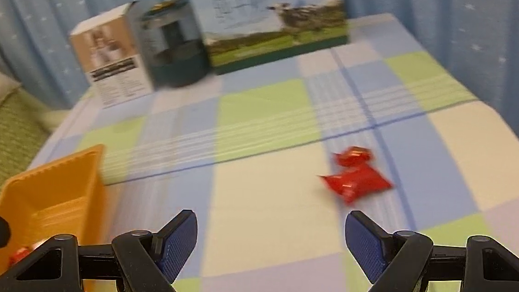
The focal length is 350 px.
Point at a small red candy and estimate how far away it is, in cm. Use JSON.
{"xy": [360, 180], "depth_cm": 34.8}
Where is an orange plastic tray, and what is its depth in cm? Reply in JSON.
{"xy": [61, 197], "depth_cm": 46.6}
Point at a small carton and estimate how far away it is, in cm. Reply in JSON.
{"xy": [107, 53], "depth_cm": 63.3}
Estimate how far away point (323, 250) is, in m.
0.322
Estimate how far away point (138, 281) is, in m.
0.068
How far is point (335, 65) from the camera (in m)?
0.596
